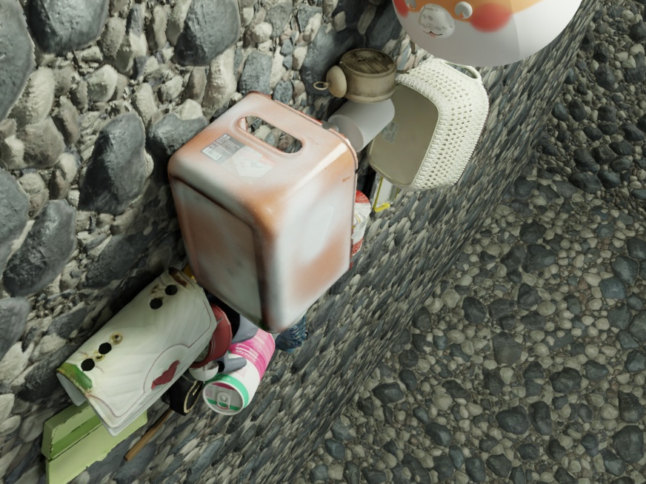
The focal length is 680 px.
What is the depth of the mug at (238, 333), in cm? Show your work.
Opposite edges: (208, 292), (220, 374)
Physical size ≈ 13.3 cm
Size in pixels = √((220 - 208)² + (374 - 292)²) = 83 px
Distance from the camera = focal length × physical size / size in pixels = 680 × 13.3 / 83 = 109.0 cm
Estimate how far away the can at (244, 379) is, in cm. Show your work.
Opposite edges: (268, 332), (215, 412)
Physical size ≈ 16.8 cm
Size in pixels = √((268 - 215)² + (412 - 332)²) = 96 px
Distance from the camera = focal length × physical size / size in pixels = 680 × 16.8 / 96 = 119.0 cm
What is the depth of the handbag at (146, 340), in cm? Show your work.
Opposite edges: (74, 404), (202, 288)
Physical size ≈ 22.5 cm
Size in pixels = √((202 - 74)² + (404 - 288)²) = 173 px
Distance from the camera = focal length × physical size / size in pixels = 680 × 22.5 / 173 = 88.4 cm
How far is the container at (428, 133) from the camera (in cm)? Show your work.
Opposite edges: (455, 64), (405, 190)
Physical size ≈ 25.7 cm
Size in pixels = √((455 - 405)² + (190 - 64)²) = 136 px
Distance from the camera = focal length × physical size / size in pixels = 680 × 25.7 / 136 = 128.5 cm
